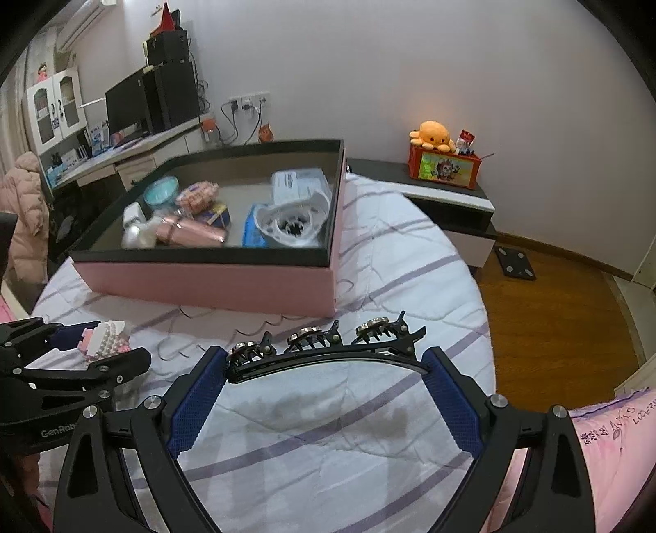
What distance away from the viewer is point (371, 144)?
116.9 cm

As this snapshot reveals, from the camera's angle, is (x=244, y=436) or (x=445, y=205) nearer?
(x=244, y=436)

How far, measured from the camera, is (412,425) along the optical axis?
11.7 cm

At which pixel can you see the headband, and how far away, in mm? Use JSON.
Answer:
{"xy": [328, 352], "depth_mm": 104}

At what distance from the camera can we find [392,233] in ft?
0.771

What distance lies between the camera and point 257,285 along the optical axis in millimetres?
159

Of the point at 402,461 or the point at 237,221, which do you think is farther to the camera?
the point at 237,221

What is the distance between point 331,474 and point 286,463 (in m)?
0.024

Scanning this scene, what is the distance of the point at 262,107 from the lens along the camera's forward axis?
1.097m

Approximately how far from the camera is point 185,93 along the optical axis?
0.908 m

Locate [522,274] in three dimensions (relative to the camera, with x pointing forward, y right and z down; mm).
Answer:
(1138, 1162, -40)

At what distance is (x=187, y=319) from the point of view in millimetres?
177

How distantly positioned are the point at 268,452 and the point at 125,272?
0.179 metres

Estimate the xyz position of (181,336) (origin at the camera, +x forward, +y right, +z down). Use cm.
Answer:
(16.5, -10.7, 4.2)

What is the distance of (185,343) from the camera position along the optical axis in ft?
0.529

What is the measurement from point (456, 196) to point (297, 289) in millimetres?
1052

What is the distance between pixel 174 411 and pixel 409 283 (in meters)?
0.176
